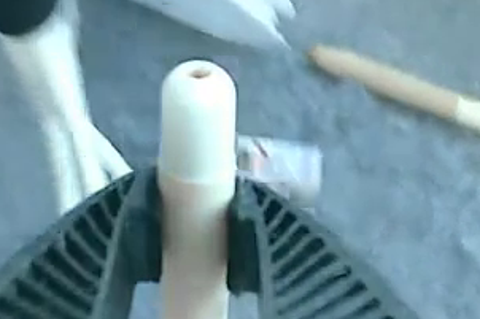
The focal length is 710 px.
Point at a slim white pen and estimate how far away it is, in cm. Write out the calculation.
Pixel: (196, 183)
Endpoints: (162, 248), (227, 248)
Size in pixels = 227 - 162 = 65 px
Actual size ~ 1.2 cm
Depth = focal length * actual size / size in pixels = 710 * 1.2 / 65 = 13.1 cm
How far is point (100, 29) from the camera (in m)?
0.325
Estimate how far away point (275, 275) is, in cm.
10.0
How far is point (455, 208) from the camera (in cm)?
28.1
